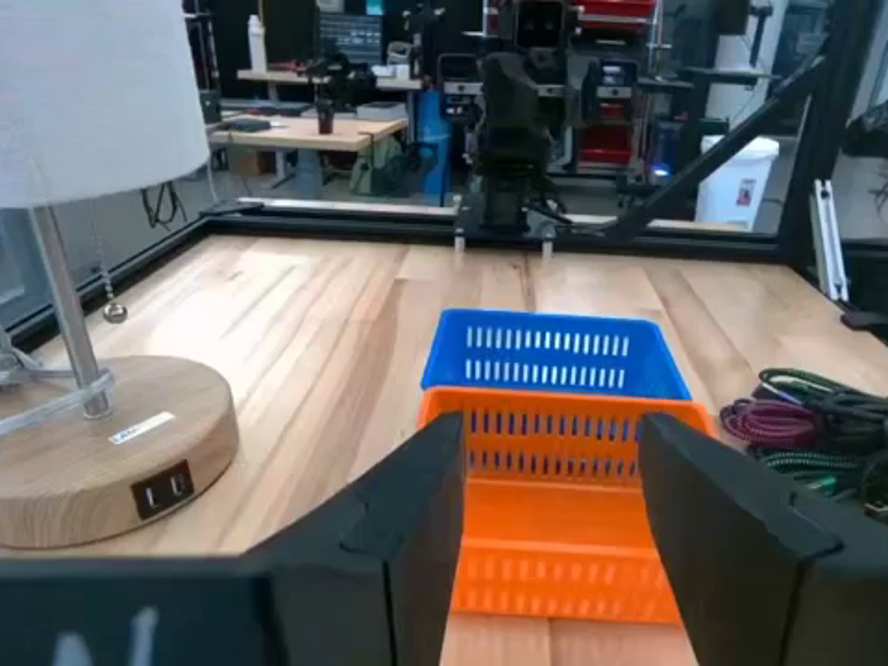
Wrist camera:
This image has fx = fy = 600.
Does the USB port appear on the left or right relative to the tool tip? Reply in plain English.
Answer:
My answer: left.
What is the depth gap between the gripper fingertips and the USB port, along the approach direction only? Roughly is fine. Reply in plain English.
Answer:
Around 17 cm to go.
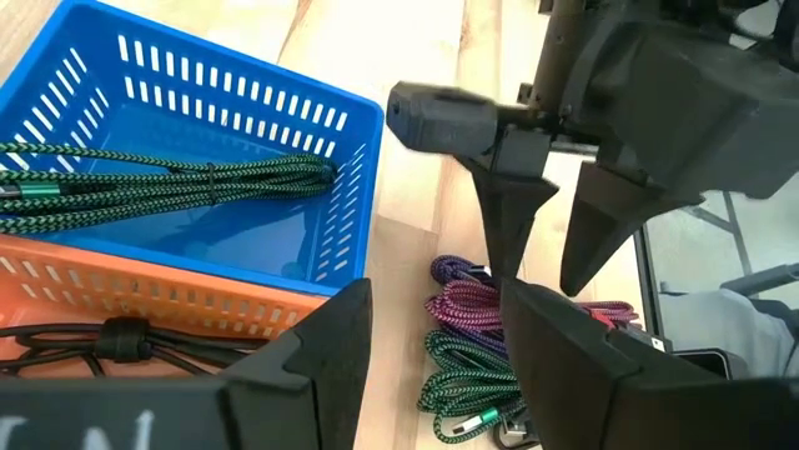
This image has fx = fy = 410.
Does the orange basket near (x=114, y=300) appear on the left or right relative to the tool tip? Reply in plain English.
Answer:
My answer: left.
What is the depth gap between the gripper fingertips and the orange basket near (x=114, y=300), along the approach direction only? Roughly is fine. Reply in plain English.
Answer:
Around 5 cm to go.
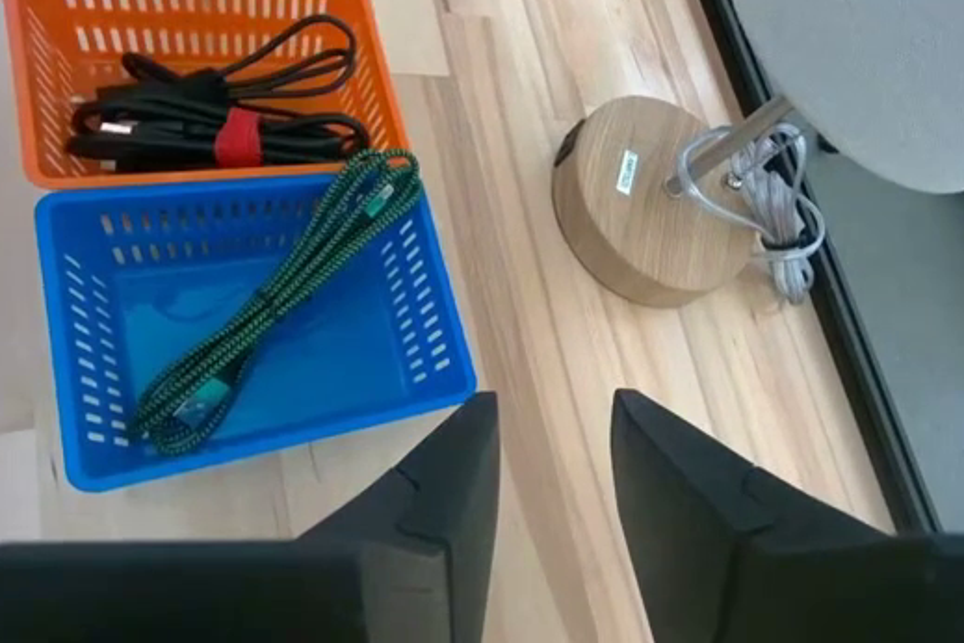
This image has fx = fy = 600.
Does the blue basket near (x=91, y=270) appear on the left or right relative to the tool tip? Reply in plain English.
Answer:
My answer: left.
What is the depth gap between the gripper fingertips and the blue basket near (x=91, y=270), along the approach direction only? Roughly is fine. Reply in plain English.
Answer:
Around 14 cm to go.
